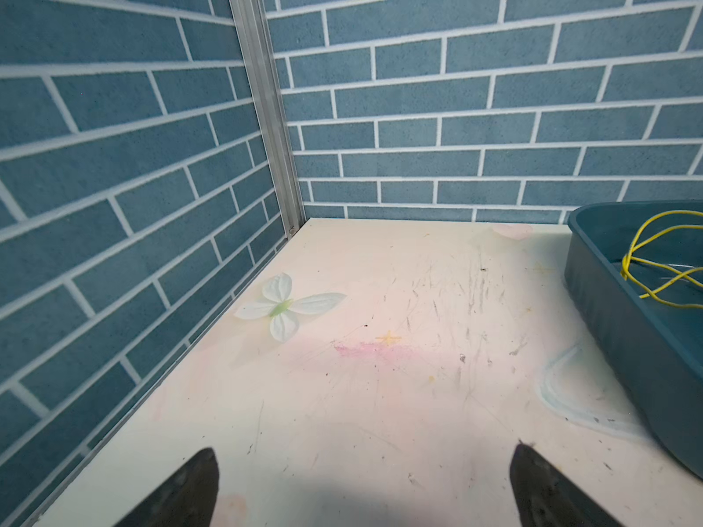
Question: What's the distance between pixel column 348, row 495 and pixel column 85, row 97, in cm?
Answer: That's roughly 34.1 cm.

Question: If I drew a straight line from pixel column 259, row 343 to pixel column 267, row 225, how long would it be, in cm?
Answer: Looks like 26.2 cm.

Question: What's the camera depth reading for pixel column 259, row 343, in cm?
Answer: 28.4 cm.

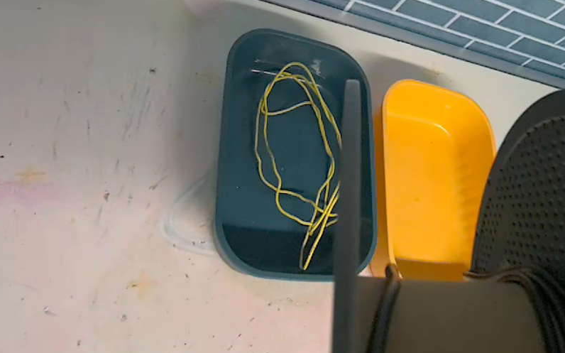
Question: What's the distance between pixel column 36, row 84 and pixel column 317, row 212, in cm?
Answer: That's roughly 30.4 cm.

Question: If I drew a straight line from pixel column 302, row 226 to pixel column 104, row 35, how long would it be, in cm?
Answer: Looks like 28.2 cm.

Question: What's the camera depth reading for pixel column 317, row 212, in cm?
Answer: 53.4 cm.

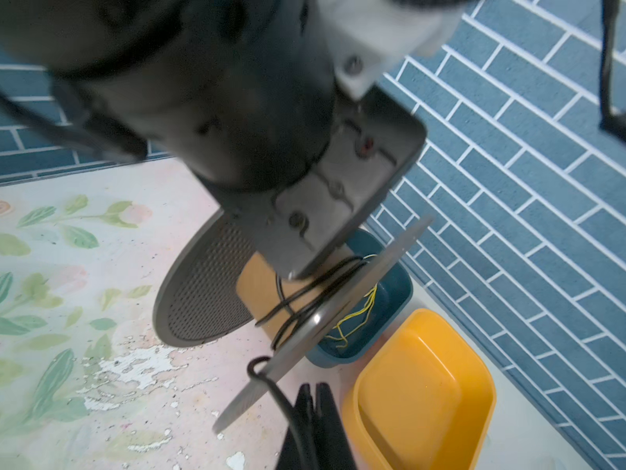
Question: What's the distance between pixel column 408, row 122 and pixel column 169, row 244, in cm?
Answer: That's roughly 43.4 cm.

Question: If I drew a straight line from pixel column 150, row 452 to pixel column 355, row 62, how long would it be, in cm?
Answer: Looks like 37.5 cm.

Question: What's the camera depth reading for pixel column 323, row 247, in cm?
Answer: 8.7 cm.

